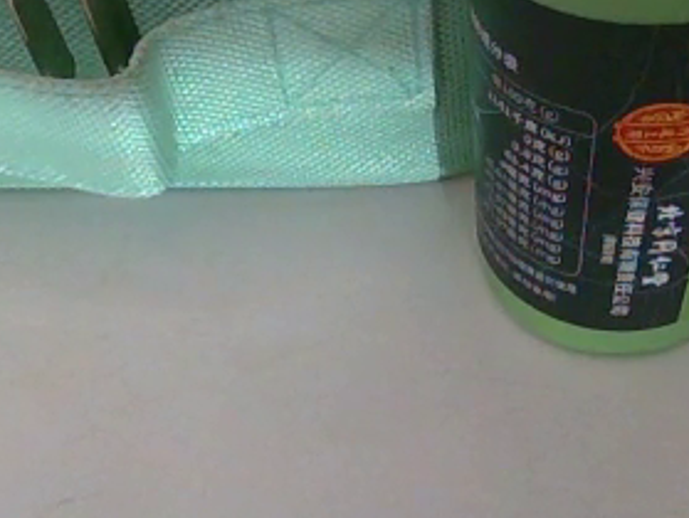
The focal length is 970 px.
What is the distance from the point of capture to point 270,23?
0.561ft

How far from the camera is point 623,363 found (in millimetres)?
191

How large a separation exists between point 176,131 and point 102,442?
0.063 meters

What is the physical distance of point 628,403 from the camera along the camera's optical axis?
0.612ft

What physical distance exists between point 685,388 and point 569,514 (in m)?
0.034

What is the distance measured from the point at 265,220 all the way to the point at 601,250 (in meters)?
0.080

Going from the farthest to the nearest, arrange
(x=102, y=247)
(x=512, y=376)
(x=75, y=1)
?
(x=102, y=247) > (x=512, y=376) > (x=75, y=1)

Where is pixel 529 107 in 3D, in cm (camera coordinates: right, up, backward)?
(2.8, 2.3, -15.0)

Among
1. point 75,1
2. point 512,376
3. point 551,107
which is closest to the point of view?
point 551,107

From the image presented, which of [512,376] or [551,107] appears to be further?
[512,376]

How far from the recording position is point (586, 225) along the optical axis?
16.3 cm

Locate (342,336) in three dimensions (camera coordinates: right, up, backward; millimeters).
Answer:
(-1, -16, -200)

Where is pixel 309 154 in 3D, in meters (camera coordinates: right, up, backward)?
(-0.007, 0.022, -0.198)

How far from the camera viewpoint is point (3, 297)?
0.215m

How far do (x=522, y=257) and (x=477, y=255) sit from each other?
0.029 meters

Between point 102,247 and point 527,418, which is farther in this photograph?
point 102,247

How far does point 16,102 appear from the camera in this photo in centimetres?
18.6

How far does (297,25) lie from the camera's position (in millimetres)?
172

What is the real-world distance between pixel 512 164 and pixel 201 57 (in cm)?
5.9

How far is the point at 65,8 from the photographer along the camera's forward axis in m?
0.173

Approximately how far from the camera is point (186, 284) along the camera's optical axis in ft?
0.693

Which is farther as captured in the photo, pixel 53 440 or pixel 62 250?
pixel 62 250
